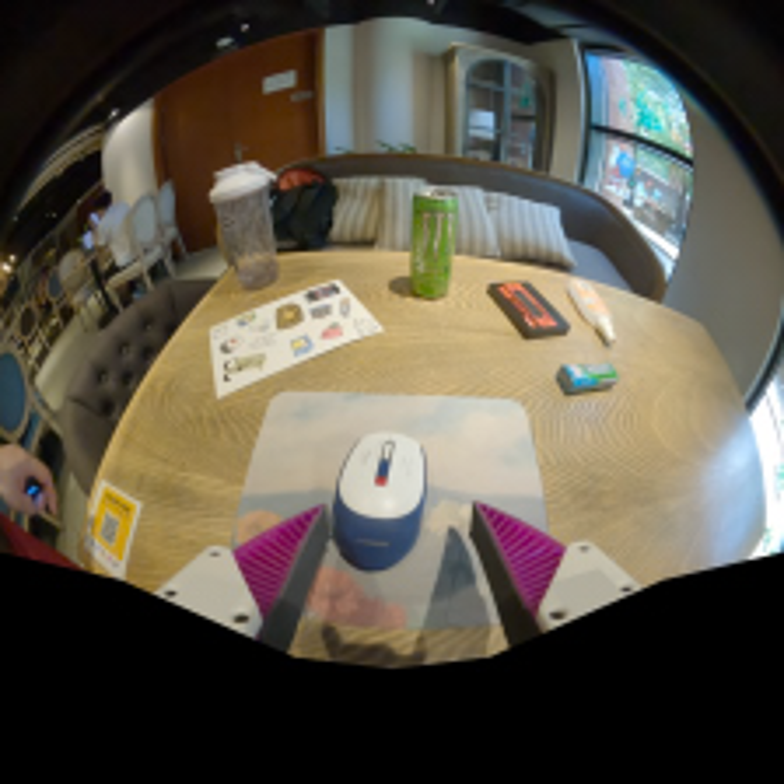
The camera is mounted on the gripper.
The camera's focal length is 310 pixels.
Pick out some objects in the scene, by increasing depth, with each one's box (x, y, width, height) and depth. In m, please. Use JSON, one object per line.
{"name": "mouse pad", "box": [231, 392, 315, 273], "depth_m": 0.180}
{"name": "white and blue computer mouse", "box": [332, 430, 95, 140], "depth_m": 0.194}
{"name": "green and blue battery", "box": [556, 364, 64, 32], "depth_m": 0.293}
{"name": "clear plastic cup", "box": [210, 164, 70, 126], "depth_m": 0.326}
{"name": "green can", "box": [410, 189, 48, 109], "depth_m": 0.362}
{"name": "white sticker sheet", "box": [210, 280, 172, 119], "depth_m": 0.373}
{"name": "black and red cassette tape", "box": [486, 280, 84, 60], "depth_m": 0.373}
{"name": "striped pillow", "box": [486, 192, 92, 78], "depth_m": 0.968}
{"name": "striped pillow", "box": [444, 186, 56, 73], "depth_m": 0.989}
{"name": "striped pillow", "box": [374, 178, 53, 74], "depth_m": 1.044}
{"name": "black backpack", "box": [273, 178, 63, 70], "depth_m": 1.051}
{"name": "striped pillow", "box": [329, 178, 53, 67], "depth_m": 1.103}

